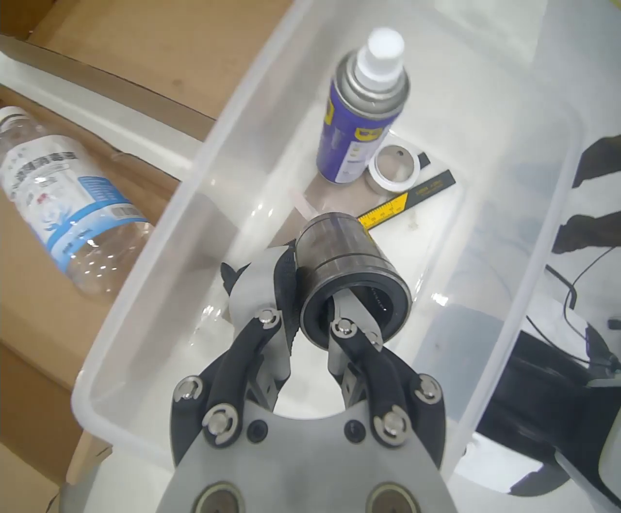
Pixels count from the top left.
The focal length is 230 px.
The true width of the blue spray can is 4.1cm.
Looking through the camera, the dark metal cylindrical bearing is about 10.3cm away.
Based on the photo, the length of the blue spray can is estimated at 11.2cm.
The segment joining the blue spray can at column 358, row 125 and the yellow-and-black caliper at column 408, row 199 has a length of 10.9cm.
